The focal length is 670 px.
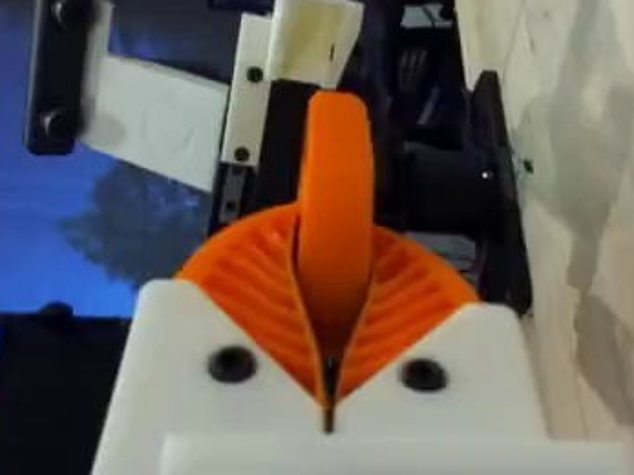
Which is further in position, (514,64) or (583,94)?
(514,64)

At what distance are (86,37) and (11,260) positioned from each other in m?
2.35

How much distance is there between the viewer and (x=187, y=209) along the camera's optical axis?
8.578ft

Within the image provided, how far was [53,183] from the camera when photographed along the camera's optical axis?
102.58 inches

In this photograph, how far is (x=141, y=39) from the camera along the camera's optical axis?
2889 millimetres

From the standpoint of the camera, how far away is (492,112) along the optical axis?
50.0 cm

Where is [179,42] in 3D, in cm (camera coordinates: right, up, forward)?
(-60.7, 86.2, 290.2)

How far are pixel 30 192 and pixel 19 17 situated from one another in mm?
870

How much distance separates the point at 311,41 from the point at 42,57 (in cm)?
16.6

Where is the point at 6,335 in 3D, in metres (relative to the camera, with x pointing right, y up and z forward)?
(-0.944, -0.296, 2.041)

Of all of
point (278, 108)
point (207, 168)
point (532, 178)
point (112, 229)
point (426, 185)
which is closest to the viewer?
point (278, 108)

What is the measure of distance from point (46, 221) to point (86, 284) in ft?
1.01

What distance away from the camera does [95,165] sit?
2652 millimetres

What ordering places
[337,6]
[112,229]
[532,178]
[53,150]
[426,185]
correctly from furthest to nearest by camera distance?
[112,229]
[426,185]
[532,178]
[53,150]
[337,6]

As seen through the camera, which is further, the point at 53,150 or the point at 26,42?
the point at 26,42

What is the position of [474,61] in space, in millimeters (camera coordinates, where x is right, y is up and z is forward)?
(138, 155, 582)

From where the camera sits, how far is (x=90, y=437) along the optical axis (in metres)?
1.94

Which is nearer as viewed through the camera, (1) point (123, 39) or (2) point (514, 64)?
(2) point (514, 64)

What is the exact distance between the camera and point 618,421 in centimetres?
32.5

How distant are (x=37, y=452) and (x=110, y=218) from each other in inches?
37.58

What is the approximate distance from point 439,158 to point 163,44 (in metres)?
2.65

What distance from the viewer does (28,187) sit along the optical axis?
8.493 feet

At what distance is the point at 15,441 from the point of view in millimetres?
1907
